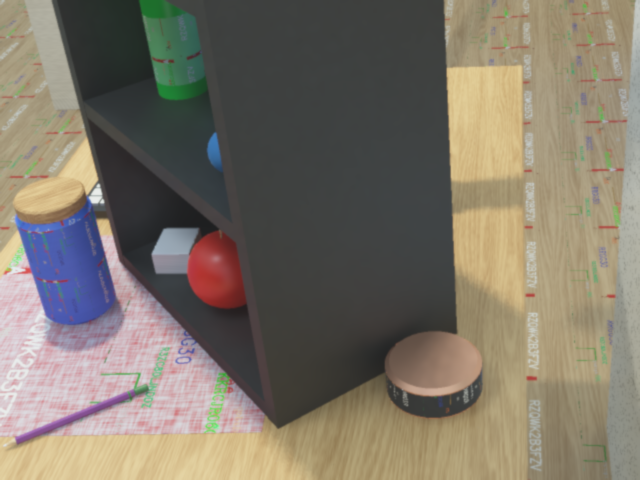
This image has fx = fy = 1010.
In terms of depth, which comes first from the camera: the block located at x=175, y=250 or the can located at x=434, y=375? Return JSON.
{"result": "can"}
In terms of depth, which comes first from the camera: the jar located at x=64, y=250 or the spot at x=578, y=313? Return JSON.
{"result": "jar located at x=64, y=250"}
In terms of depth, which comes first from the camera: the spot at x=94, y=196 or the pencil located at x=78, y=415? Return JSON.
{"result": "pencil located at x=78, y=415"}
In terms of depth, which comes first from the camera: the spot at x=340, y=70 or the spot at x=113, y=191? Return JSON.
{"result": "spot at x=340, y=70"}
In terms of depth, which comes first from the camera: the spot at x=269, y=155 or the spot at x=440, y=219? Return JSON.
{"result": "spot at x=269, y=155"}
is the spot at x=43, y=172 closer than 240 in to the camera
Return JSON.
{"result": true}
Estimate the real-world distance between the can located at x=434, y=375 and the pencil located at x=78, y=415. [inches] Return JSON.
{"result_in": 12.7}
